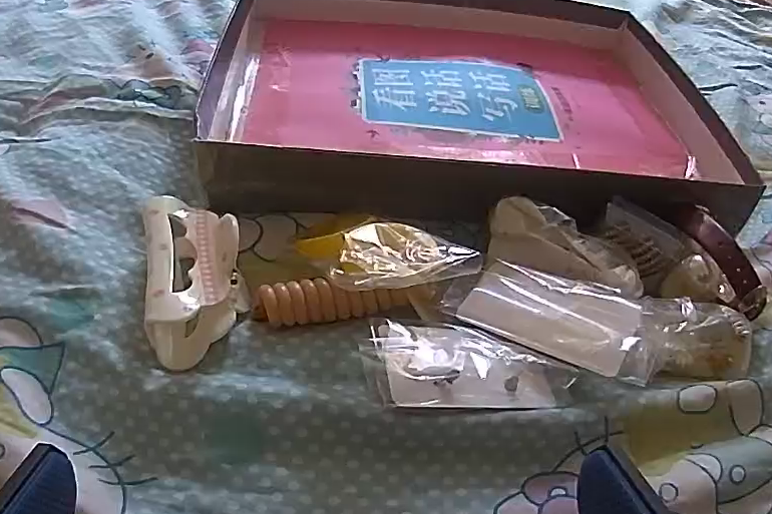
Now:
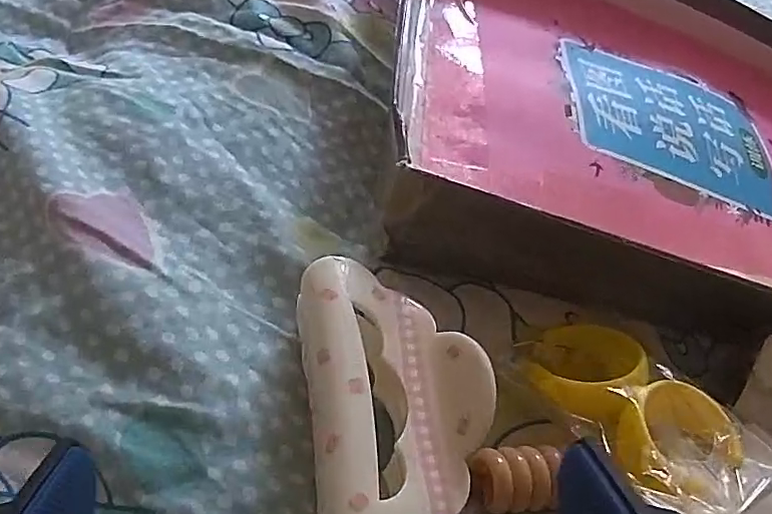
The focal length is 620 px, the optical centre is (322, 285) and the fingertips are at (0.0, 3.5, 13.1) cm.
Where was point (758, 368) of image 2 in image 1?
[493, 221]
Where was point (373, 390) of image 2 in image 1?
[175, 250]
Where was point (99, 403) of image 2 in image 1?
[35, 294]
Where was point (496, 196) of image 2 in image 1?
[260, 146]
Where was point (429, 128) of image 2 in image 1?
[240, 133]
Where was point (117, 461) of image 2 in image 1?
[45, 320]
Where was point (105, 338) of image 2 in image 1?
[38, 263]
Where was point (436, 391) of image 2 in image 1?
[214, 246]
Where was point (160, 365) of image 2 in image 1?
[68, 269]
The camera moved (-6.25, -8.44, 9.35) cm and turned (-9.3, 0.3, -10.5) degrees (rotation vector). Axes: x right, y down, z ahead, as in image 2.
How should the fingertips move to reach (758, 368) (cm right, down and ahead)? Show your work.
Same point in image 1: (493, 221)
Lens distortion: too large to triangulate
Depth by eye ≈ 16.8 cm
Right of the camera ≈ 14.6 cm
Down from the camera ≈ 2.8 cm
Offset = (right, down, depth) - fingertips = (14.6, 2.8, 16.8) - (0.0, 3.5, 13.1) = (14.6, -0.7, 3.7) cm
Would the fingertips close on that exact spot? no
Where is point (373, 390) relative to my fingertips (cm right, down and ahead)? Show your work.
Same point in image 1: (175, 250)
Lens distortion: small
Corrected for the turn = (175, 250) rotated by (9.3, -0.3, 10.5) degrees = (186, 120)
Shift in y = 120 - 390 = -270 px
Pixels from centre = 120 - 285 = -165 px
Depth = (focal length × move down - pixels from centre × move ahead) / shift = (620 × (-8.44) - (-165) × 9.35) / (-270) = (-5232.8 - (-1542.75)) / (-270) = -3690.05 / (-270) = 13.7 cm
Right of the camera = (x - centre x) × depth / focal length = (373 - 322) × 13.7 / 620 = 1.1 cm
Down from the camera = (y - centre y) × depth / focal length = (390 - 285) × 13.7 / 620 = 2.3 cm
Offset = (right, down, depth) - fingertips = (1.1, 2.3, 13.7) - (0.0, 3.5, 13.1) = (1.1, -1.2, 0.6) cm
Would the fingertips close on that exact spot? maybe
